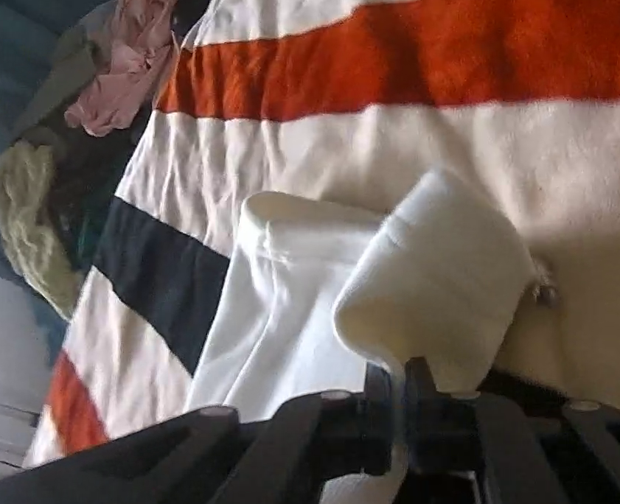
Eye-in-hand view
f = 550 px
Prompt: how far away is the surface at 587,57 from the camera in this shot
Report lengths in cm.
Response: 19.2 cm

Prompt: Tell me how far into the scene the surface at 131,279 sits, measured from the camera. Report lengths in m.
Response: 0.538 m

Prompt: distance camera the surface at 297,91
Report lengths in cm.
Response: 39.9 cm

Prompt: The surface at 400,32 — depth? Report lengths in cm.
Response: 30.6 cm

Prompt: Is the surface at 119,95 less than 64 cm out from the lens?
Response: no

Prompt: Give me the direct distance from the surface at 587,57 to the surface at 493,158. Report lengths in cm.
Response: 5.9 cm

